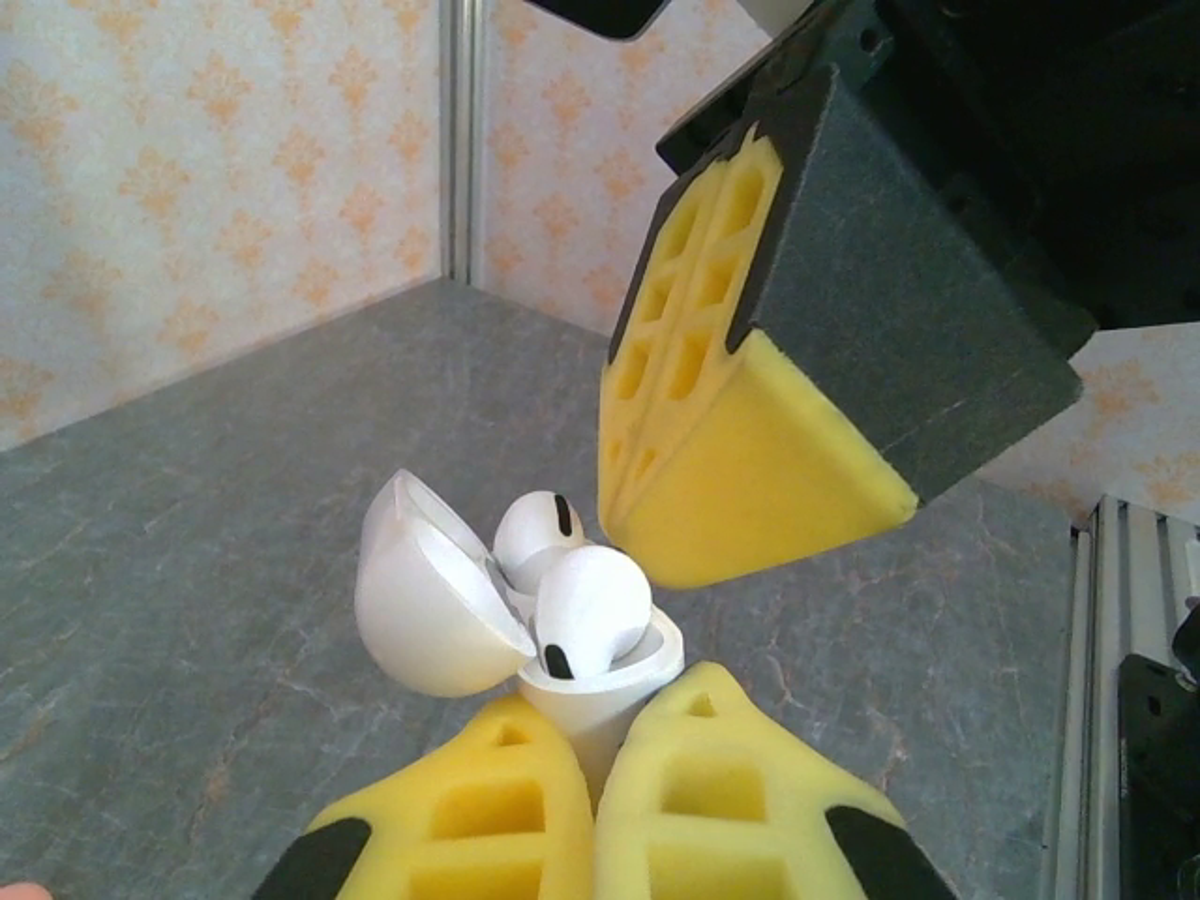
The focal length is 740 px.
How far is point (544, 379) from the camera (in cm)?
71.1
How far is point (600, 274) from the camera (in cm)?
83.1
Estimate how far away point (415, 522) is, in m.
0.085
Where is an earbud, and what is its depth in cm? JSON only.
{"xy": [593, 595], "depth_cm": 8.9}
